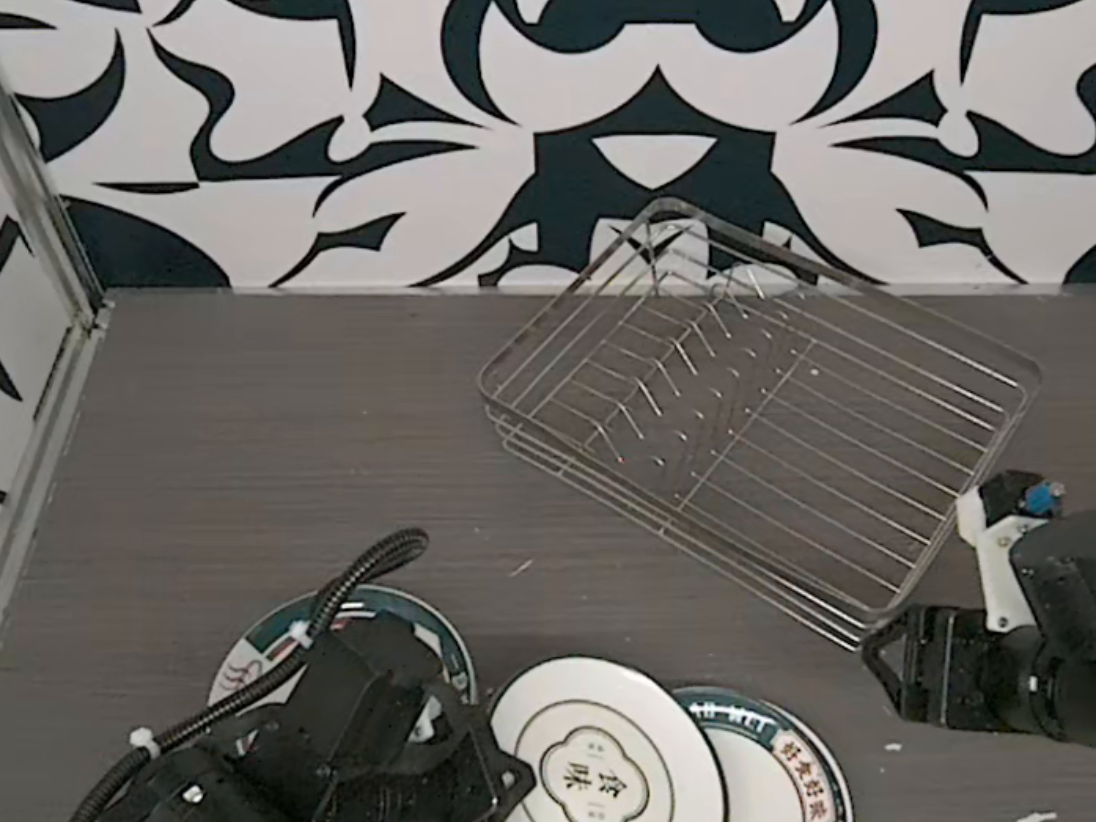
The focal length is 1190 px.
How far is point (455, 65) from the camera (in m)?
1.068
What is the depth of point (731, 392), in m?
1.053
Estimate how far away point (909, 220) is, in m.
1.217
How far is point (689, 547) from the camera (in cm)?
99.9
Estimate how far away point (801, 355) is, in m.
1.139
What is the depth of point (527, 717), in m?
0.799
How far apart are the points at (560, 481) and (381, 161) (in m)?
0.365
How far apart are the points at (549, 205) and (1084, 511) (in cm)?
71.3
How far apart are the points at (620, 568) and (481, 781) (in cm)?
37.5
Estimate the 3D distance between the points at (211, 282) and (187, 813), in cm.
81.0
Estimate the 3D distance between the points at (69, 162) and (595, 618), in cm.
67.6
